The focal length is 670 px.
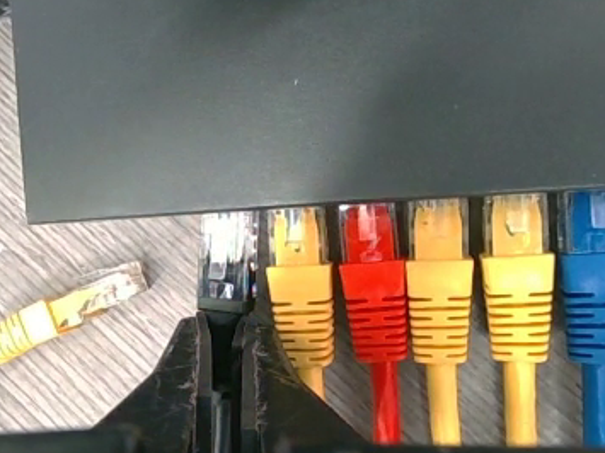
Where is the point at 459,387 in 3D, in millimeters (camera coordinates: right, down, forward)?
(35, 36, 151)

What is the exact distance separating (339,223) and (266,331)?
0.087 feet

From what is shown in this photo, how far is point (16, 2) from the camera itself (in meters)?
0.135

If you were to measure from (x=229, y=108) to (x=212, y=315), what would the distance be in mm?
44

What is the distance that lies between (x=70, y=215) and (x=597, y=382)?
0.111m

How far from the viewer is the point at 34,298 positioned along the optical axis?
167 millimetres

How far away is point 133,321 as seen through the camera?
0.535 feet

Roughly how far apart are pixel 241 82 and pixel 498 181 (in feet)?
0.169

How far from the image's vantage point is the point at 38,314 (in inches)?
6.01

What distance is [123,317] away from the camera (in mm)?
164

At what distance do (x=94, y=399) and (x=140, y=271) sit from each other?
0.037m

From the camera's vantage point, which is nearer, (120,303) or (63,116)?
(63,116)

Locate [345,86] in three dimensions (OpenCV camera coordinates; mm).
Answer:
(8, -26, 128)

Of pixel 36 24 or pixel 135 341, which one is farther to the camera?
pixel 135 341

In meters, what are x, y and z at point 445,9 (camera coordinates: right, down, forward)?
(0.026, -0.039, 0.125)

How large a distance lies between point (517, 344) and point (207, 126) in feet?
0.246

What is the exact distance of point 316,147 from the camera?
5.07 inches

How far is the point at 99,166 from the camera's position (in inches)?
5.29

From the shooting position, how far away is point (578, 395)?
0.484ft

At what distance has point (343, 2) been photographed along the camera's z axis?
0.127 m

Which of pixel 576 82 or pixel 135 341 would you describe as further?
pixel 135 341
